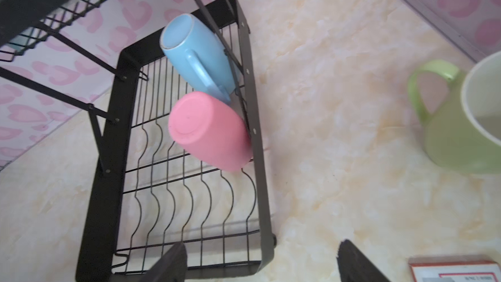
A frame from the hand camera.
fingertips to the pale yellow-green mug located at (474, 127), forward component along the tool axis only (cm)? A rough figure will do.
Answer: 7 centimeters or so.
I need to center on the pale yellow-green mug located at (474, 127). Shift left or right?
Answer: Looks like right.
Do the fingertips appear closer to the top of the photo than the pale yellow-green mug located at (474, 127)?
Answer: No.
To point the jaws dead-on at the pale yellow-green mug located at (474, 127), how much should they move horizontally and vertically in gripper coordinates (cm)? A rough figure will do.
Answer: You'd move 16 centimeters to the right and 4 centimeters up.
